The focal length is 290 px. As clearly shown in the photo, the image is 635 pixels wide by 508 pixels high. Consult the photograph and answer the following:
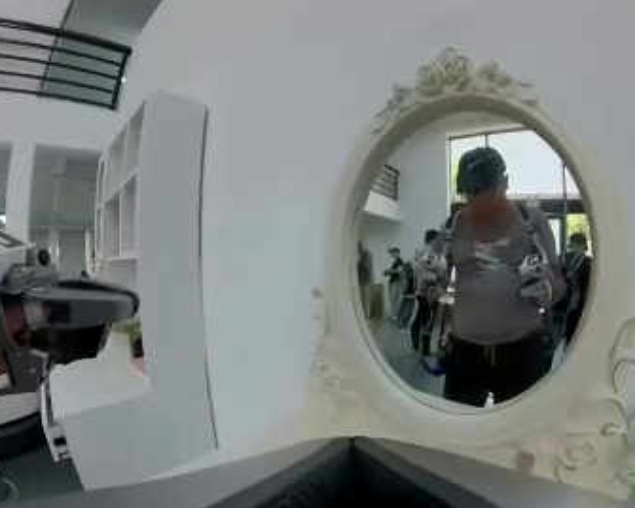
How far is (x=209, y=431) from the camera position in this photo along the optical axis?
1131 mm

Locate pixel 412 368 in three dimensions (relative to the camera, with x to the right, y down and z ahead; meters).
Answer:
(0.190, 0.232, 0.529)

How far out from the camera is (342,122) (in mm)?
655

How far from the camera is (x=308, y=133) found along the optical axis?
0.74 metres

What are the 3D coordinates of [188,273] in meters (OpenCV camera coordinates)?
(-0.529, 0.073, 1.142)

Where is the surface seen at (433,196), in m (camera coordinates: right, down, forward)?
(0.217, -0.114, 0.518)

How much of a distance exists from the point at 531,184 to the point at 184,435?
1.44 metres

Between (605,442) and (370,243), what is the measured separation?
0.57 metres

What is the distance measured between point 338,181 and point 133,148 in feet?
3.64

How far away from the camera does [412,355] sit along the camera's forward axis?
1.740 feet

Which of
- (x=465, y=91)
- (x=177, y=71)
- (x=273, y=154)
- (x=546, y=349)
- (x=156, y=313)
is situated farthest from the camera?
(x=177, y=71)

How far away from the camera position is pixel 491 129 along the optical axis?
0.44 meters

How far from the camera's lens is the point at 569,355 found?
321mm

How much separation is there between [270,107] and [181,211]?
1.814ft

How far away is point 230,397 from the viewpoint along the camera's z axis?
3.376 ft

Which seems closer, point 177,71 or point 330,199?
point 330,199

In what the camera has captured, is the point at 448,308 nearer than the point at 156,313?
Yes

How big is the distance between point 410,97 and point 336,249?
342mm

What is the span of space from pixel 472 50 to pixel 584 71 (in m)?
0.20

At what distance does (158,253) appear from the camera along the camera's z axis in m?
1.05

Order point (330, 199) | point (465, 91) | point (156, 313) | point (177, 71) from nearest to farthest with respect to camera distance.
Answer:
point (465, 91)
point (330, 199)
point (156, 313)
point (177, 71)

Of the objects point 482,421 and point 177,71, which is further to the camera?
point 177,71

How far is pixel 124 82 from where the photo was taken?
111.07 inches
